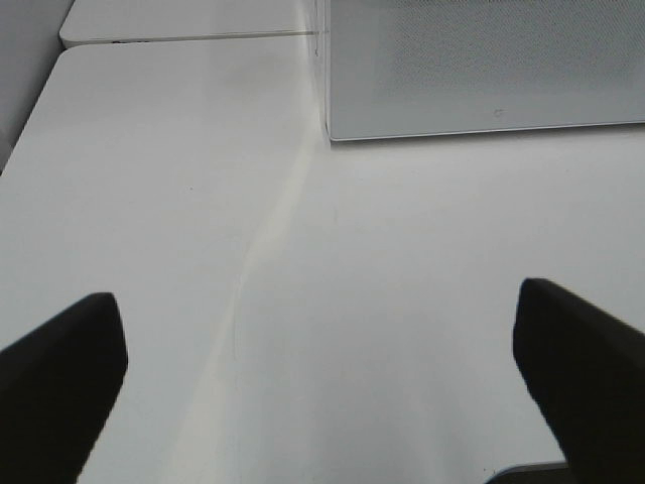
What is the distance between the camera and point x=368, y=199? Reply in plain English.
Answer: Estimated at 49.3 cm.
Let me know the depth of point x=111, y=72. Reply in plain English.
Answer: Depth: 65.4 cm.
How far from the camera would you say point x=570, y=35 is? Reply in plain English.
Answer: I'd say 46.0 cm.
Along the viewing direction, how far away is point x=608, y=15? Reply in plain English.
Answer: Close to 44.8 cm.
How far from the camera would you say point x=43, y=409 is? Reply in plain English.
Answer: 9.0 cm.
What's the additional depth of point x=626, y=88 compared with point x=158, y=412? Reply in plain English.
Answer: Approximately 14.9 cm.
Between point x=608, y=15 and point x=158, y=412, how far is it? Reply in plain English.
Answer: They're about 50.0 cm apart.
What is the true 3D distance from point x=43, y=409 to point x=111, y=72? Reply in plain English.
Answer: Around 64.8 cm, point to point.
